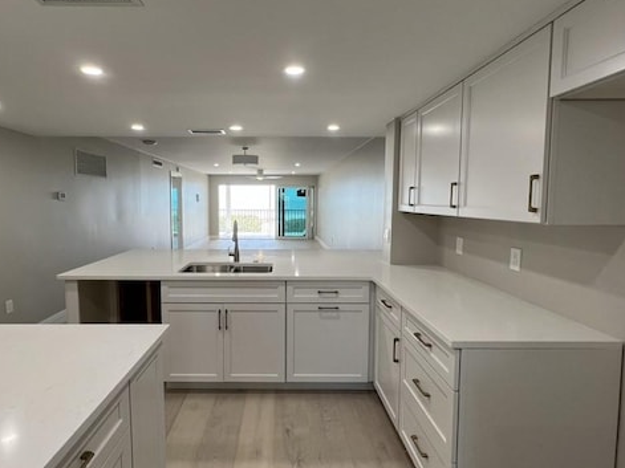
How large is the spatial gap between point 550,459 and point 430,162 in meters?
1.70

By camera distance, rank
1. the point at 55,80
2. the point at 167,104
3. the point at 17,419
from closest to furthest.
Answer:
1. the point at 17,419
2. the point at 55,80
3. the point at 167,104

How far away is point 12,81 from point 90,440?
218cm

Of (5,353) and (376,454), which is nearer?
(5,353)

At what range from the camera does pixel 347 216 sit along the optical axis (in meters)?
7.05

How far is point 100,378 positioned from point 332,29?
5.15 feet

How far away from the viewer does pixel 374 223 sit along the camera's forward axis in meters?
4.97

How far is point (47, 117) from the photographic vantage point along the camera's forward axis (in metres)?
2.93

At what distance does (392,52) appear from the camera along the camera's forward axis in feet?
5.85

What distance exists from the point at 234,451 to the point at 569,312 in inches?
77.6

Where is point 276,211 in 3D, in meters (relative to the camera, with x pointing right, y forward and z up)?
(-1.29, 12.71, 0.80)

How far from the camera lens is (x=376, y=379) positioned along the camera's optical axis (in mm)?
2852

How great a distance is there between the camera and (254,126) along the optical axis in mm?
3443

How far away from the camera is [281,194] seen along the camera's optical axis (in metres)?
12.6

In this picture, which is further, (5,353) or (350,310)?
(350,310)

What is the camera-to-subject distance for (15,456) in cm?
77

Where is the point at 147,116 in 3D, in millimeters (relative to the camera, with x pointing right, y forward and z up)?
(-1384, 2929, 991)

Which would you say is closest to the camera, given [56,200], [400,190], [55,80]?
[55,80]

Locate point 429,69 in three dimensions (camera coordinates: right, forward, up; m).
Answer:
(0.62, 2.03, 0.89)

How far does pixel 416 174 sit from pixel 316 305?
1.24 m

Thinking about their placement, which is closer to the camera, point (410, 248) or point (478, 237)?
point (478, 237)

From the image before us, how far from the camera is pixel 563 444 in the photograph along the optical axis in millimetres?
1643

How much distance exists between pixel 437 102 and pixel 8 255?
4.12 m
